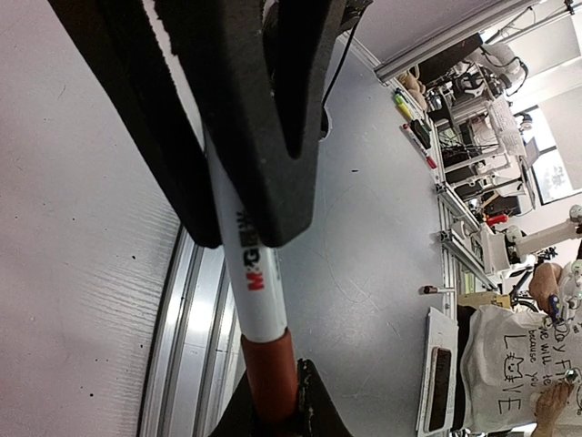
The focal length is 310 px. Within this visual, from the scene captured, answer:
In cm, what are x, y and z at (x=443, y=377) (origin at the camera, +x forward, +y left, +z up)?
(44.2, -28.1, -28.8)

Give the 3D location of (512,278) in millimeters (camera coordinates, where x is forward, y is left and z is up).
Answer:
(3441, -3197, -908)

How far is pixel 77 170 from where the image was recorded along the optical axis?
20.7 centimetres

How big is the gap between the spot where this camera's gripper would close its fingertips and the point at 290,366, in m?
0.036

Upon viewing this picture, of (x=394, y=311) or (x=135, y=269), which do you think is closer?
(x=135, y=269)

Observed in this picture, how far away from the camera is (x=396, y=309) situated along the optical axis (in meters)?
0.415

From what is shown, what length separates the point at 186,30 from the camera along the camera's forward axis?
1.41 inches

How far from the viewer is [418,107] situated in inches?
29.82

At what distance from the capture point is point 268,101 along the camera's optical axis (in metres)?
0.045

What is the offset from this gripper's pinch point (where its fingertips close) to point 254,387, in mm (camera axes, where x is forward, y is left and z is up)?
(-31, 7, 12)

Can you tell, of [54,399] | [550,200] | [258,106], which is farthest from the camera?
[550,200]

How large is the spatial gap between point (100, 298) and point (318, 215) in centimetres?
24.6

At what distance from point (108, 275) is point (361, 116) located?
445mm

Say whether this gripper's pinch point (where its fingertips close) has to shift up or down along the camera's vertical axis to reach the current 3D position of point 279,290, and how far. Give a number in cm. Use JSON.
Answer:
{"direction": "up", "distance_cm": 3.6}

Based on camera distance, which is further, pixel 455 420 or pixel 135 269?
pixel 455 420

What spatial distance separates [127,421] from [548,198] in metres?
5.349

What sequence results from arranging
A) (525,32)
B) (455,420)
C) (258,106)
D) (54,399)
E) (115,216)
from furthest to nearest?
(525,32) → (455,420) → (115,216) → (54,399) → (258,106)

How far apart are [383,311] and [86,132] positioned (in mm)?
401

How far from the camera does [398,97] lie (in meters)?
0.630

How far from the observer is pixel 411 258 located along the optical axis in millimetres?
480

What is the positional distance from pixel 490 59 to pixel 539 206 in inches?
139.58

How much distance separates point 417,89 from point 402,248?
102.5 centimetres

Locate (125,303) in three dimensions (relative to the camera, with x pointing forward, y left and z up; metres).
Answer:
(0.208, 0.119, -0.069)

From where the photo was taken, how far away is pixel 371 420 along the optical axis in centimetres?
32.3

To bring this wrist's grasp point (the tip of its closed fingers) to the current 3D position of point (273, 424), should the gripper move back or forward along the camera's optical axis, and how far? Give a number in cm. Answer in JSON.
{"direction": "back", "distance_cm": 3.1}

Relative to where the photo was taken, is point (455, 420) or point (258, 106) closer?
point (258, 106)

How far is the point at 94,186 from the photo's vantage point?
0.214 metres
